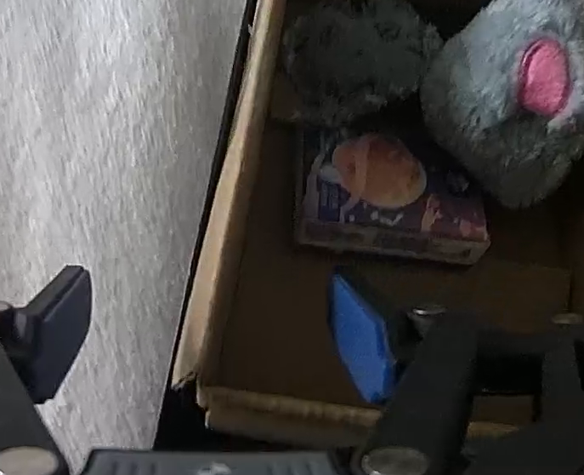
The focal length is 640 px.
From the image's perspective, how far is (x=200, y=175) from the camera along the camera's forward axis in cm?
24.1

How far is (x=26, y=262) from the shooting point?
225mm

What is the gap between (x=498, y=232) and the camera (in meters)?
0.236

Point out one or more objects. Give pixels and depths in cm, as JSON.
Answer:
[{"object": "small printed packet", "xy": [388, 200], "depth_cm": 21.0}, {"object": "pink ear", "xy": [547, 76], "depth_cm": 17.1}]

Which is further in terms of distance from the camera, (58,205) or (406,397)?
(58,205)

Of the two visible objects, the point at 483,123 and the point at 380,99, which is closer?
the point at 483,123

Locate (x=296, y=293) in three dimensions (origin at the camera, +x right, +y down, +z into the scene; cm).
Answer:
(0.2, 1.9, 21.7)

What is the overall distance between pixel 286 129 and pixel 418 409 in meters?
0.173

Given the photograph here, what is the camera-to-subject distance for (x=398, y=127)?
0.761ft

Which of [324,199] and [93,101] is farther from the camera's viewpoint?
[93,101]

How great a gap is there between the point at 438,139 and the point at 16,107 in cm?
17.0

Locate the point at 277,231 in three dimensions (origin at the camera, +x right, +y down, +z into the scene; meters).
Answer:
(-0.005, -0.002, 0.224)

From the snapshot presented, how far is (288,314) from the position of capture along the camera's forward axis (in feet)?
0.706

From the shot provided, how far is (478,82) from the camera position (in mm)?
177

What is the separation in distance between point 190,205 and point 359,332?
0.439ft

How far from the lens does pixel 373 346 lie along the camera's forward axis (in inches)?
4.28

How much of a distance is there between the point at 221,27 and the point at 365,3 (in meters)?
0.068

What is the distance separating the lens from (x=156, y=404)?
215mm
